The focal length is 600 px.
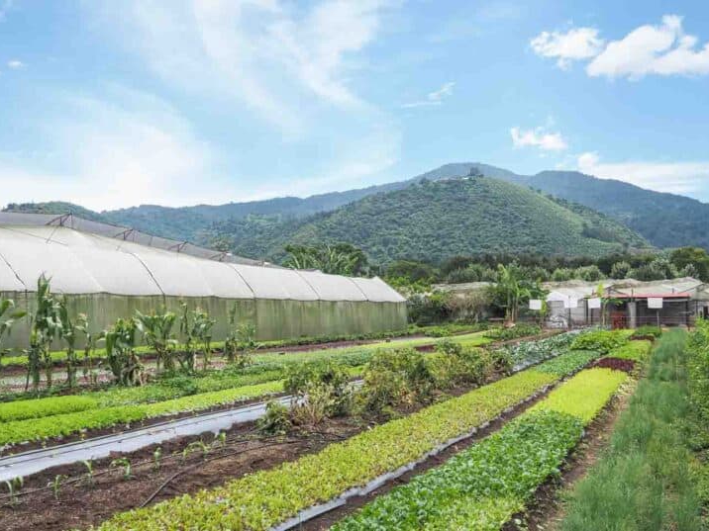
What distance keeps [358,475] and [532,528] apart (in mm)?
2022

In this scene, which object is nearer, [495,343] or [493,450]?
[493,450]

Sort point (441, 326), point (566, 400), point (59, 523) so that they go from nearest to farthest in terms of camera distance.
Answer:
1. point (59, 523)
2. point (566, 400)
3. point (441, 326)

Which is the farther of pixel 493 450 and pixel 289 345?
pixel 289 345

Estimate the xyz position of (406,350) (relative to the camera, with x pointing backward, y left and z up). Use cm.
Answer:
(-1383, -120, -197)

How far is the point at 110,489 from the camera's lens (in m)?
6.86

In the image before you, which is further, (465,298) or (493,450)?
(465,298)

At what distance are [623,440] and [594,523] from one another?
332 centimetres

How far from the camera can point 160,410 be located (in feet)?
36.9

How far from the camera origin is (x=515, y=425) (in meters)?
9.49

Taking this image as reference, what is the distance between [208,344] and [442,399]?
322 inches

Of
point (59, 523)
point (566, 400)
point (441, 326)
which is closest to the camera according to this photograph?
point (59, 523)

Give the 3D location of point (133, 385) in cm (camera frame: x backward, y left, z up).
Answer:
(-1484, 546, -296)

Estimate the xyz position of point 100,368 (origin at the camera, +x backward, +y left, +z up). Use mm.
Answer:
(-18623, 7856, -3190)

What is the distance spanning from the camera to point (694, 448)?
29.2 ft

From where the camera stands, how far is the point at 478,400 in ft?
40.1

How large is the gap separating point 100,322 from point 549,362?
16.7m

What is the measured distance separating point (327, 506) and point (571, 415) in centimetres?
562

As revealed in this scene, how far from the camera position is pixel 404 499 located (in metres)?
6.17

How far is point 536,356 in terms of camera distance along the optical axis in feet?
74.0

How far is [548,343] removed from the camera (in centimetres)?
2757

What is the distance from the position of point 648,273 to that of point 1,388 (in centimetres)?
7945

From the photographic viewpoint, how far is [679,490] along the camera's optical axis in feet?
21.5
